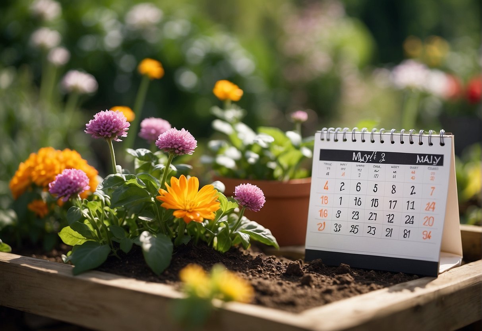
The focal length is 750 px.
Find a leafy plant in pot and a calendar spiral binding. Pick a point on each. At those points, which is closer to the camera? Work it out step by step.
Leafy plant in pot: at (264, 164), depth ≈ 120.2 cm
Calendar spiral binding: at (380, 134), depth ≈ 103.6 cm
Compare the depths: 103.6 < 120.2
Closer: calendar spiral binding
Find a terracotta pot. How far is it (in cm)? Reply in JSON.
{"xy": [279, 207], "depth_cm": 117.6}
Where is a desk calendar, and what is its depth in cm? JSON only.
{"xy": [384, 200], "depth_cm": 102.2}
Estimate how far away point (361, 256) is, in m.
1.02
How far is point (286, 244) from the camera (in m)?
1.20
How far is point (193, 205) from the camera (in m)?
0.94
